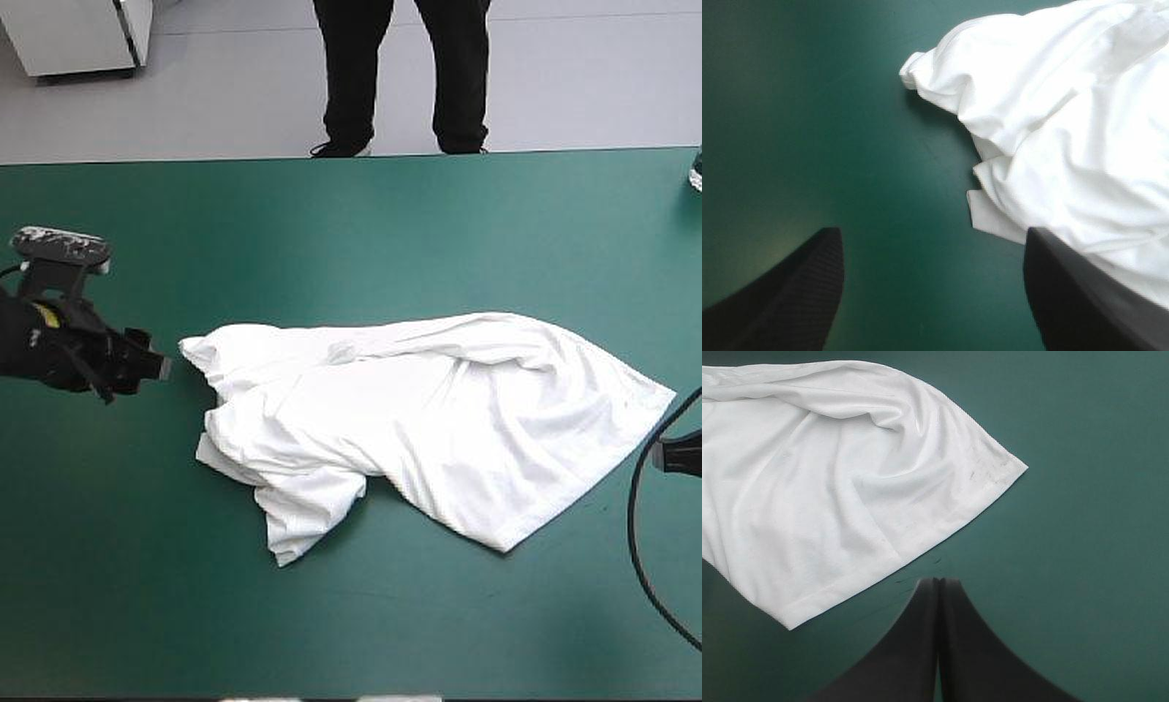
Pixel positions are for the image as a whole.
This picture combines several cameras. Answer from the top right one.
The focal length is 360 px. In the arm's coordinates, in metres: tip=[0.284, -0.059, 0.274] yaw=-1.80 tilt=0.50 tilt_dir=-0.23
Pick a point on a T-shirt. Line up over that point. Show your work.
T-shirt: pixel (1067, 124)
Going straight down, the gripper lands at: (936, 225)
Offset right in the picture ≈ 0.104 m
Offset up in the picture ≈ 0.076 m
Picture right, in the arm's axes = (cos(yaw), sin(yaw)) = (cos(-1.80), sin(-1.80)) = (-0.227, -0.974)
Picture up, in the arm's axes = (-sin(yaw), cos(yaw)) = (0.974, -0.227)
Move = offset right × picture right + offset up × picture up = 0.104 × (-0.227, -0.974) + 0.076 × (0.974, -0.227) = (0.050, -0.119) m
New position = tip + move = (0.284, -0.059) + (0.050, -0.119) = (0.334, -0.178) m
Length of the move = √(0.050² + (-0.119)²) = 0.129 m
Lined up to begin with (within 0.02 m)? 0.129 ≥ 0.02, so no
